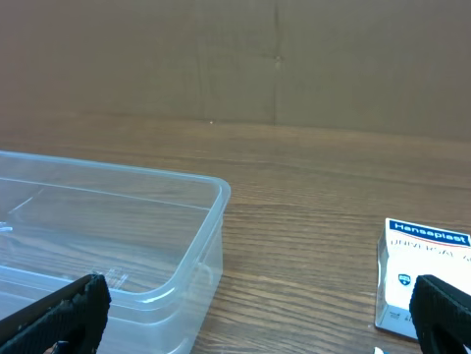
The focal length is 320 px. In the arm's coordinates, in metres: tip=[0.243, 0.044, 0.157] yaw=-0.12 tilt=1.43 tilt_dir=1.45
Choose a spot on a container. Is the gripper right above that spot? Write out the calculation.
Container: pixel (54, 219)
Going straight down, the gripper lands: below the picture
Offset right in the picture ≈ -0.233 m
Offset up in the picture ≈ 0.214 m
Picture right, in the arm's axes = (cos(yaw), sin(yaw)) = (cos(-0.12), sin(-0.12)) = (0.993, -0.120)
Picture up, in the arm's axes = (-sin(yaw), cos(yaw)) = (0.120, 0.993)
Move = offset right · picture right + offset up · picture up = -0.233 · (0.993, -0.120) + 0.214 · (0.120, 0.993) = (-0.206, 0.240) m
New position = tip + move = (0.243, 0.044) + (-0.206, 0.240) = (0.037, 0.284) m
Length of the move = √((-0.206)² + 0.240²) = 0.316 m
Lined up (within 0.02 m)? 0.316 ≥ 0.02, so no
